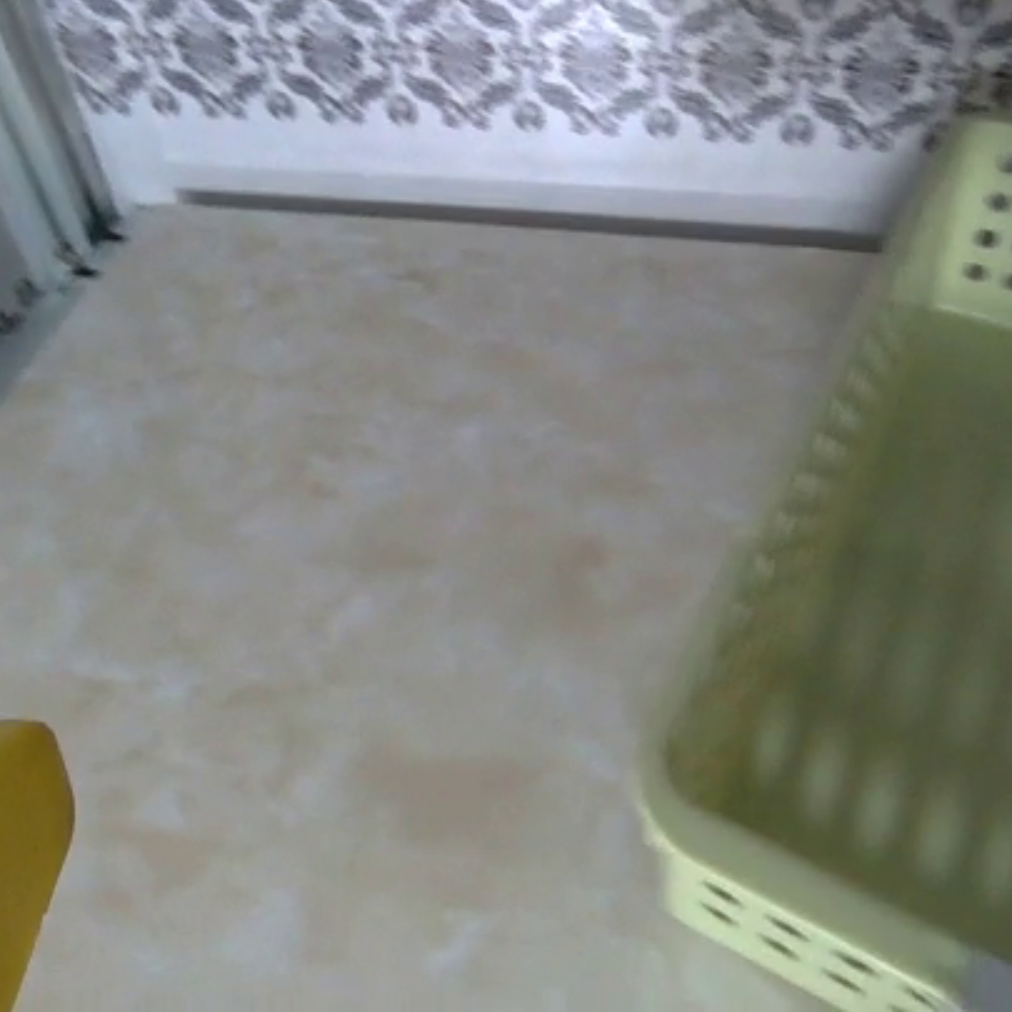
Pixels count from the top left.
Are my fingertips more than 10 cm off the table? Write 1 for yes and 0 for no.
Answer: 1
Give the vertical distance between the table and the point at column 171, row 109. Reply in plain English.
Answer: It's 3.9 cm up.
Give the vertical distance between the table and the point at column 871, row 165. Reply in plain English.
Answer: Its height is 2.7 cm.
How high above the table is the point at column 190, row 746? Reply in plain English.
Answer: It's 0.0 cm up.
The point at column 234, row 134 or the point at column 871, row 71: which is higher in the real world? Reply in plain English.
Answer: It's the point at column 871, row 71.
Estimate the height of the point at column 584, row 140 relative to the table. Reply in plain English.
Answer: Its height is 3.2 cm.
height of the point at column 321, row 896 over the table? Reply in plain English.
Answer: It's 0.0 cm up.
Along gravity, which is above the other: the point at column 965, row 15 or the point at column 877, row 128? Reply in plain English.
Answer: It's the point at column 965, row 15.
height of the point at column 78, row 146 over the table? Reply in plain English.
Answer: Its height is 2.1 cm.
